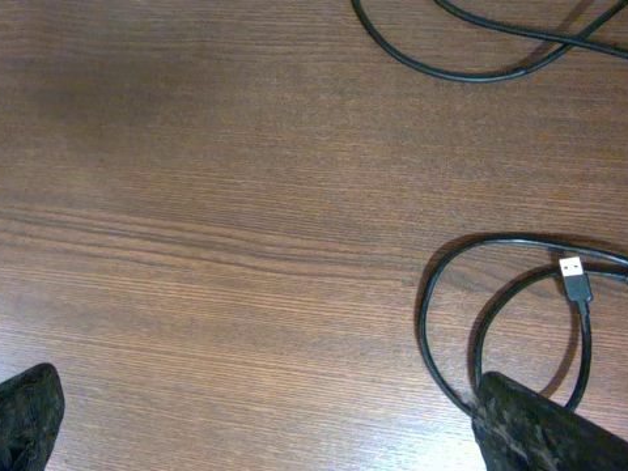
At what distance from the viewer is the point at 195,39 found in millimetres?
347

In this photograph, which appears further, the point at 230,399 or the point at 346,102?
the point at 346,102

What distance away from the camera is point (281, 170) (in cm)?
33.5

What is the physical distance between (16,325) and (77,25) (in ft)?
0.856

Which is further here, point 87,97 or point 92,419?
point 87,97

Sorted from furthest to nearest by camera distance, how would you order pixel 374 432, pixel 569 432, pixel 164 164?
pixel 164 164, pixel 374 432, pixel 569 432

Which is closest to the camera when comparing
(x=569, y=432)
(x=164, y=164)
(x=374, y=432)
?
(x=569, y=432)

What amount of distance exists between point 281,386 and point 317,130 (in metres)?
0.200

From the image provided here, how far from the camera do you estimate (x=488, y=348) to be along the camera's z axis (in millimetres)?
322

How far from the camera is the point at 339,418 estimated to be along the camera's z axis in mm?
317

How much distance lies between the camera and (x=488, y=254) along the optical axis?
1.078 feet

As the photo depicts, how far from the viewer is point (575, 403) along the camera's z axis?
314 millimetres

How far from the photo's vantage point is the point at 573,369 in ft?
1.052

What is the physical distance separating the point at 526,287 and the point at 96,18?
41.1cm

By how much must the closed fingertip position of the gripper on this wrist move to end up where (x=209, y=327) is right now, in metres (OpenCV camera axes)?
(-0.071, 0.037, 0.229)

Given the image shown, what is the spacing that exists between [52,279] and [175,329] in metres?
0.112

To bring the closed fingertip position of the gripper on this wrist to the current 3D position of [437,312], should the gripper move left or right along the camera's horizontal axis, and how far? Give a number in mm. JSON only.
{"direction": "right", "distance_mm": 100}

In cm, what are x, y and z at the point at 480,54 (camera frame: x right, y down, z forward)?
(13.0, -14.2, 34.5)

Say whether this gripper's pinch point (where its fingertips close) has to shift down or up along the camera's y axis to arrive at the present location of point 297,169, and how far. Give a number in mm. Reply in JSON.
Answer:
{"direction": "up", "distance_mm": 87}

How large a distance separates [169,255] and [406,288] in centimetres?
18.5

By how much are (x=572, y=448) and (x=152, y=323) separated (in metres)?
0.306

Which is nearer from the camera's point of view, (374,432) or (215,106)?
(374,432)

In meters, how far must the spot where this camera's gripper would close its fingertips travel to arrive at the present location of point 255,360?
0.237

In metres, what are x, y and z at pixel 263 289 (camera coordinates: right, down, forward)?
(-0.039, 0.042, 0.326)

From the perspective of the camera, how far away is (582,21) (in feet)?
1.139

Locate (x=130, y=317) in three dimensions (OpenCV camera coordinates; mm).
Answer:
(-146, 65, 324)

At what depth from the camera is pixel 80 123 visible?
0.340 m
